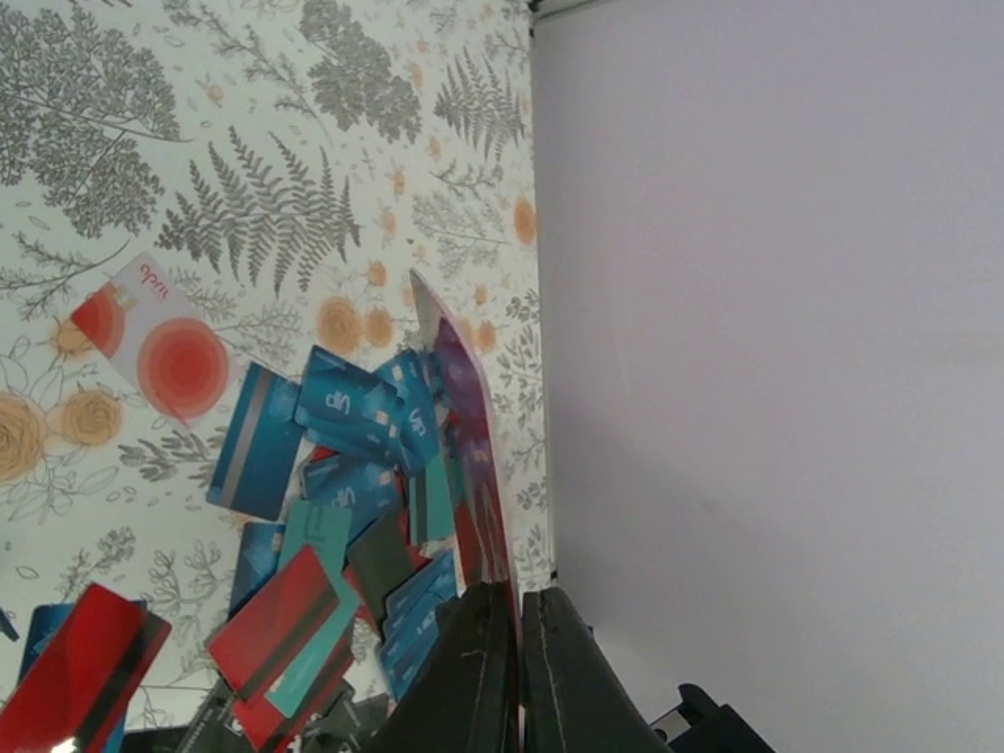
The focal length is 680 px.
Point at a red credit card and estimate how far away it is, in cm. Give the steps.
Pixel: (259, 642)
Edges: (224, 678), (327, 575)
Span in the image = √((327 - 224)² + (678 - 575)²) = 146 px
True span ≈ 8.4 cm
Depth = focal length · true span / span in the image = 680 · 8.4 / 146 = 39.1 cm
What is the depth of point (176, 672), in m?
0.36
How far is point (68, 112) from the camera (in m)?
0.32
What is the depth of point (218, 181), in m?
0.39
